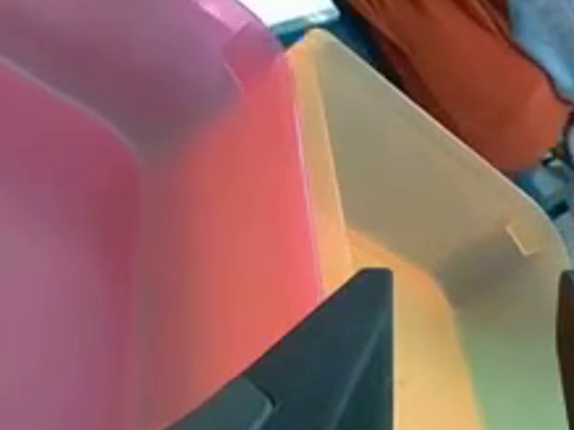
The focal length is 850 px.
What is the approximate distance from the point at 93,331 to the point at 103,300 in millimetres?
13

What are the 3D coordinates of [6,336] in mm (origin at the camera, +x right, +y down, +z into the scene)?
(-71, 31, 233)

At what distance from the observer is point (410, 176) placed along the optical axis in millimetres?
387

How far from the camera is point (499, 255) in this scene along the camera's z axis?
42.1 centimetres

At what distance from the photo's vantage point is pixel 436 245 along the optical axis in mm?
424

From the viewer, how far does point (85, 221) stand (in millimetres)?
277

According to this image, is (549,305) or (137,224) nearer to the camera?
(137,224)

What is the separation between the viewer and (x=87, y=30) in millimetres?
285

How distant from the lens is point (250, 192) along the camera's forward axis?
10.19 inches

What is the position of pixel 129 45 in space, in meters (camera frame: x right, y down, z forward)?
(-0.051, -0.057, 0.289)

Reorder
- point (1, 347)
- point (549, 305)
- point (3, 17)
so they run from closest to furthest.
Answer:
point (1, 347)
point (3, 17)
point (549, 305)

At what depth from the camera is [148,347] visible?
0.861ft

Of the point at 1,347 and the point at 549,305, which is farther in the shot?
the point at 549,305

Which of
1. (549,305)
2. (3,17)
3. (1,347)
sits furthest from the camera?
(549,305)

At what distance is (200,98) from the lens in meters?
0.299

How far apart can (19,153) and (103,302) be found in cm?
5.3

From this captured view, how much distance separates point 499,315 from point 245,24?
0.697ft

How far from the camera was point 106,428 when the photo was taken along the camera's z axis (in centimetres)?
24.0

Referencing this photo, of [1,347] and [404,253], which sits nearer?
[1,347]

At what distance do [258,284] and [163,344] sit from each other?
41mm

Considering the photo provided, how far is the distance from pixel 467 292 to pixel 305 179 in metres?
0.220

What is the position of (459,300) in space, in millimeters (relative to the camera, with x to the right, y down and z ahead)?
(91, 44, 438)

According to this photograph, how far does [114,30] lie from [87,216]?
6.2cm
